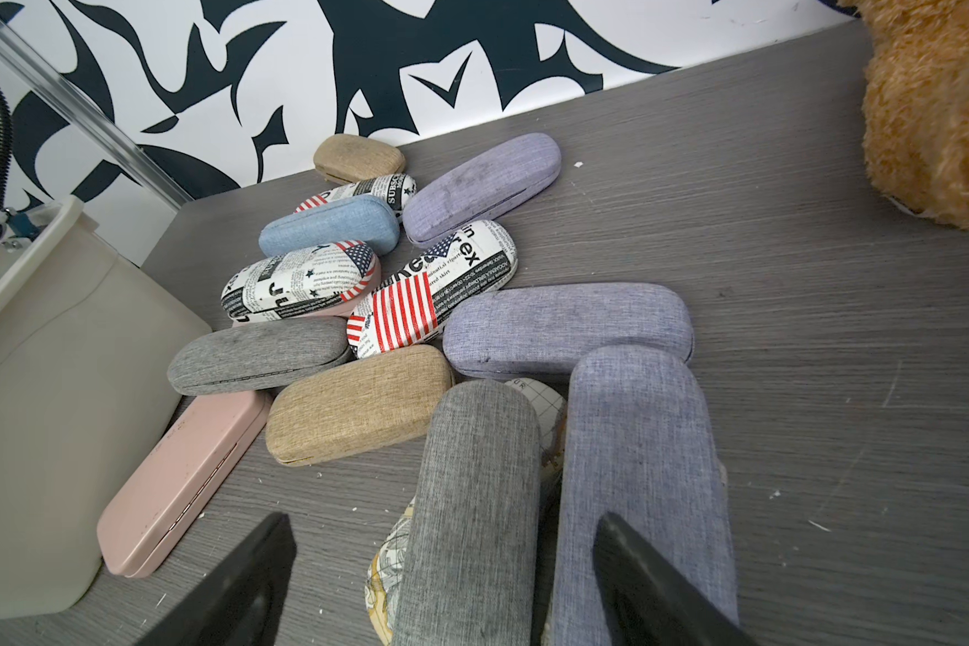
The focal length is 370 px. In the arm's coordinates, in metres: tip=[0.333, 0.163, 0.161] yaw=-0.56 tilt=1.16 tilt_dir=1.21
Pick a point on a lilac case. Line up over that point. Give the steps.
Lilac case: pixel (643, 442)
Where the gripper would land: (532, 567)
Offset right in the picture: about 0.056 m
Offset up in the picture: about 0.041 m
Picture right, in the arm's axes = (cos(yaw), sin(yaw)) = (cos(-0.56), sin(-0.56)) = (0.847, -0.531)
Picture up, in the arm's axes = (-sin(yaw), cos(yaw)) = (0.531, 0.847)
Move = offset right * picture right + offset up * picture up = 0.056 * (0.847, -0.531) + 0.041 * (0.531, 0.847) = (0.069, 0.005) m
Target = tip + move = (0.333, 0.163) + (0.069, 0.005) = (0.402, 0.168) m
Length of the move = sqrt(0.069^2 + 0.005^2) = 0.069 m
Lined up before the move (within 0.02 m)? 0.069 >= 0.02, so no
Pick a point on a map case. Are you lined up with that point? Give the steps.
Map case: pixel (390, 564)
Where the gripper would land: (532, 567)
Offset right in the picture: about -0.082 m
Offset up in the picture: about 0.005 m
Picture right, in the arm's axes = (cos(yaw), sin(yaw)) = (cos(-0.56), sin(-0.56)) = (0.847, -0.531)
Picture up, in the arm's axes = (-sin(yaw), cos(yaw)) = (0.531, 0.847)
Move = offset right * picture right + offset up * picture up = -0.082 * (0.847, -0.531) + 0.005 * (0.531, 0.847) = (-0.067, 0.048) m
Target = tip + move = (0.333, 0.163) + (-0.067, 0.048) = (0.266, 0.211) m
Length of the move = sqrt((-0.067)^2 + 0.048^2) = 0.082 m
Lined up (within 0.02 m)? 0.082 >= 0.02, so no
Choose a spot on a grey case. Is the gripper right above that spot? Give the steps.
Grey case: pixel (472, 500)
Where the gripper would land: (532, 567)
Offset right in the picture: about -0.020 m
Offset up in the picture: about 0.023 m
Picture right, in the arm's axes = (cos(yaw), sin(yaw)) = (cos(-0.56), sin(-0.56)) = (0.847, -0.531)
Picture up, in the arm's axes = (-sin(yaw), cos(yaw)) = (0.531, 0.847)
Move = offset right * picture right + offset up * picture up = -0.020 * (0.847, -0.531) + 0.023 * (0.531, 0.847) = (-0.005, 0.030) m
Target = tip + move = (0.333, 0.163) + (-0.005, 0.030) = (0.328, 0.193) m
Length of the move = sqrt((-0.005)^2 + 0.030^2) = 0.030 m
Lined up (within 0.02 m)? 0.030 >= 0.02, so no
